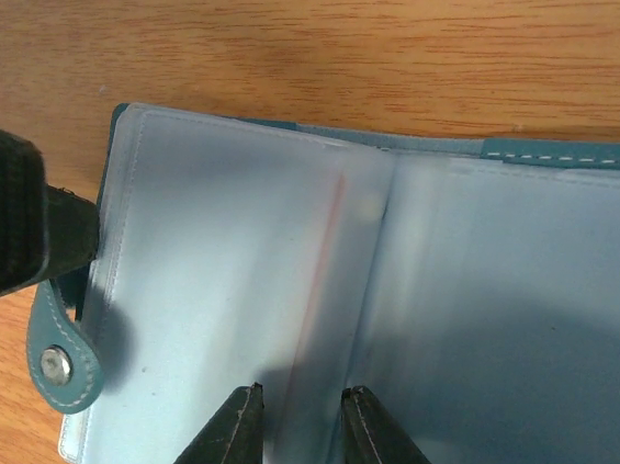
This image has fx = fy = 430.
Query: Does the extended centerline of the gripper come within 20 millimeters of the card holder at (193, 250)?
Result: nope
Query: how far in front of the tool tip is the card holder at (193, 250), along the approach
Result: Estimated 18 millimeters.
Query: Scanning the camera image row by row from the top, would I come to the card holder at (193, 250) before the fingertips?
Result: Yep.
